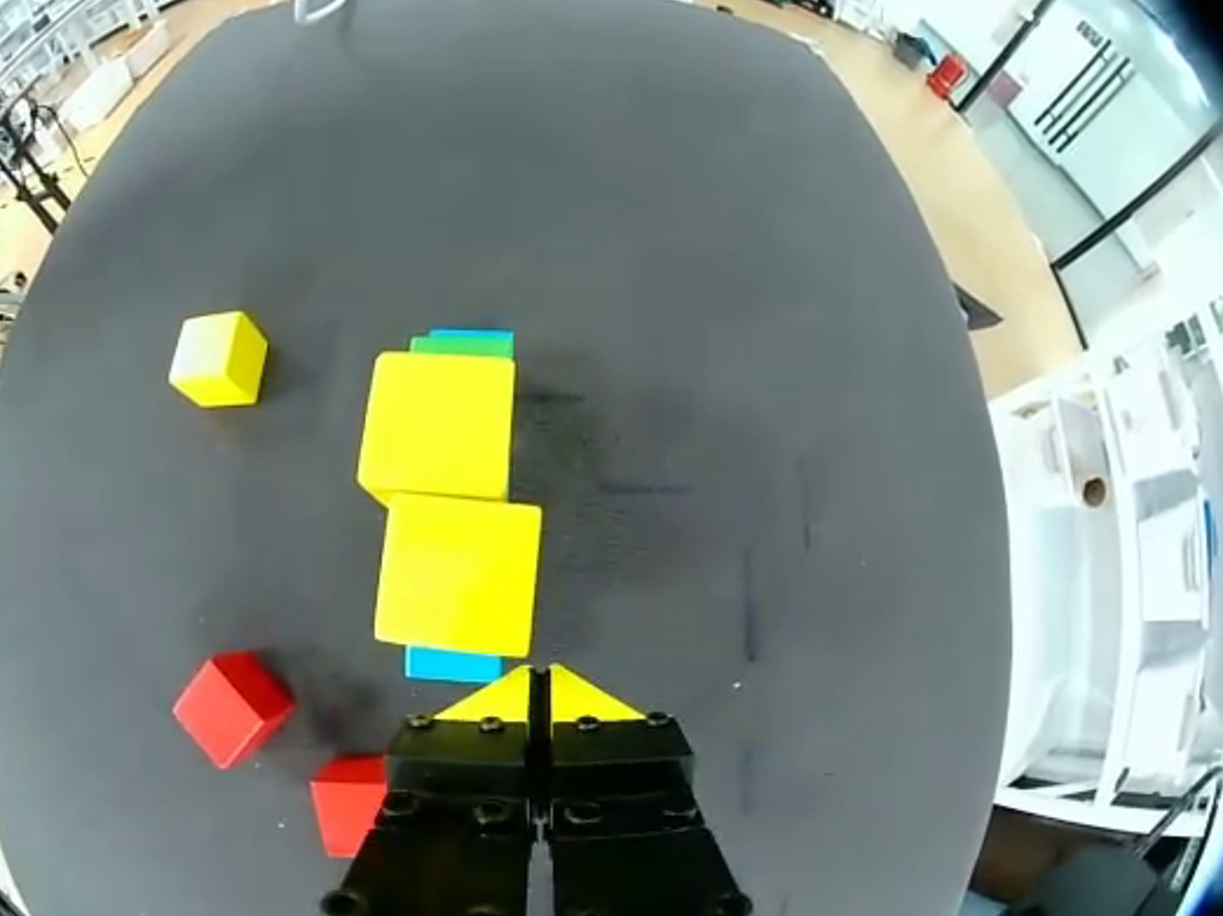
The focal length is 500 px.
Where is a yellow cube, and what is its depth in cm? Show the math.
Pixel: (458, 579)
Edge pixels: (382, 568), (536, 582)
Apparent size = sqrt((536 - 382)**2 + (582 - 568)**2) = 155 px
Actual size ~ 3.0 cm
Distance = focal length * actual size / apparent size = 500 * 3.0 / 155 = 9.7 cm
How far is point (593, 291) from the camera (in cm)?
20.8
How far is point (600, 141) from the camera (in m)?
0.234
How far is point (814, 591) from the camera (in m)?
0.189
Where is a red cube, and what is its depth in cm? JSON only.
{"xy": [233, 706], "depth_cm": 12.7}
